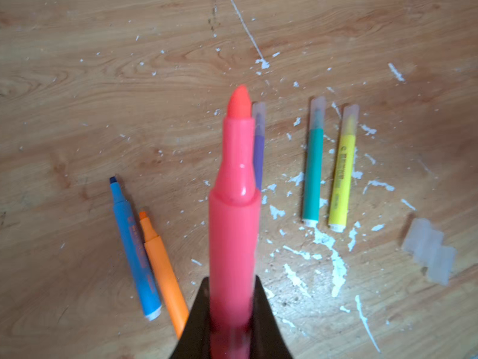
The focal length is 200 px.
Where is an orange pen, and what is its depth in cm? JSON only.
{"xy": [156, 253], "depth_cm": 18.0}
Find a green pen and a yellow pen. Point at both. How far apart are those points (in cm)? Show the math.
Green pen: at (310, 217), depth ≈ 20.0 cm
Yellow pen: at (346, 151), depth ≈ 21.8 cm
Offset in the image plane ≈ 7.8 cm
Depth offset = 21.8 - 20.0 = 1.8 cm
Straight-line distance = √(offset in the image plane² + depth offset²) = √(7.8² + 1.8²) = 8.0 cm
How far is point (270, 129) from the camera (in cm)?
22.7
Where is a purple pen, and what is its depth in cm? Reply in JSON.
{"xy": [258, 109], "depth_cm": 22.1}
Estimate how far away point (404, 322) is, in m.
0.201
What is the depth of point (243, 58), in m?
0.241
